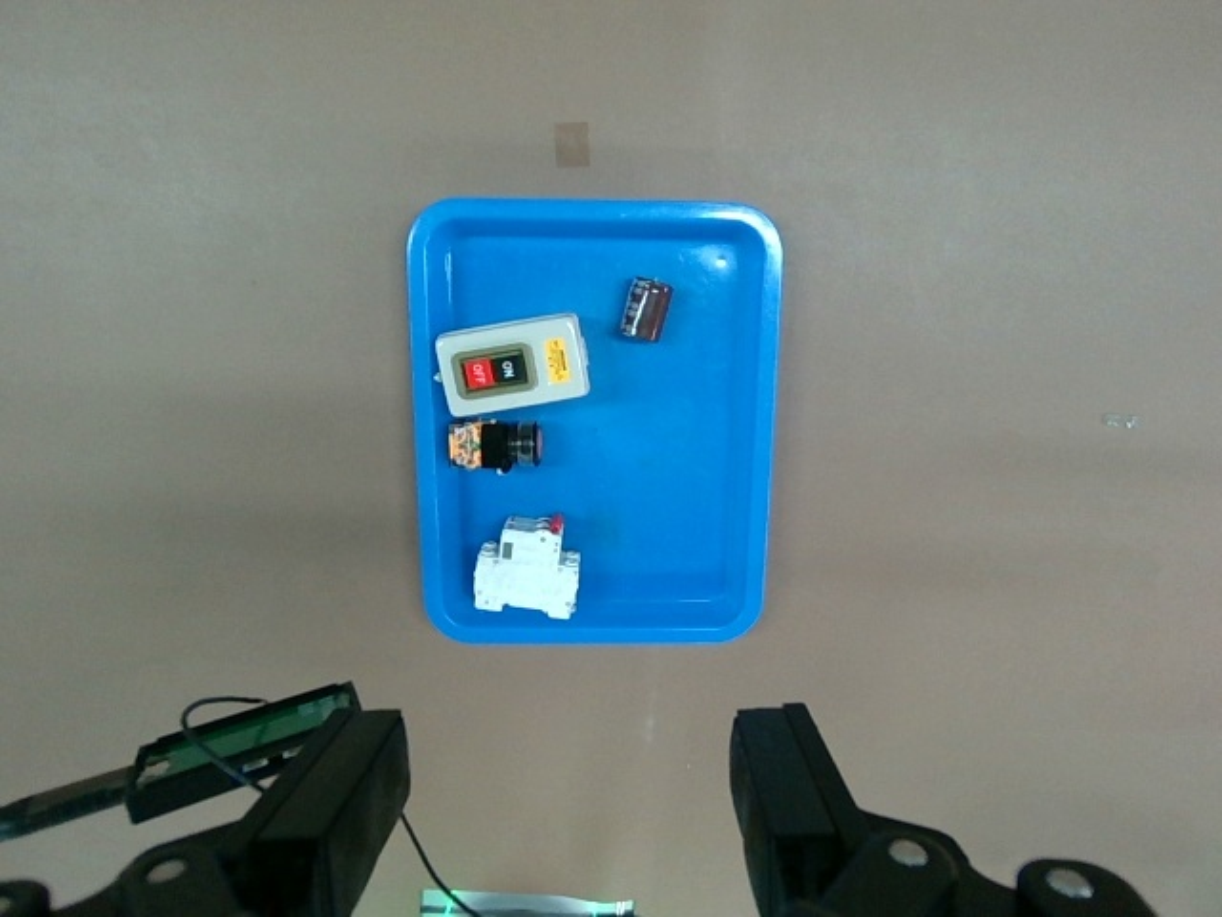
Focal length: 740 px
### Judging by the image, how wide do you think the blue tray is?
~26.2 centimetres.

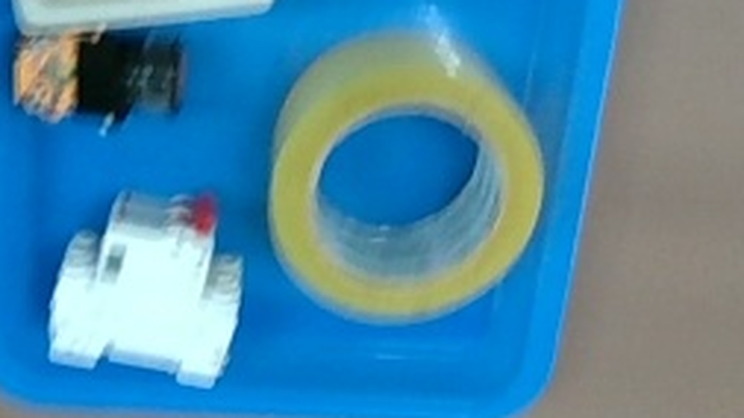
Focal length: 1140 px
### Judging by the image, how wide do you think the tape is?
~10.8 centimetres.

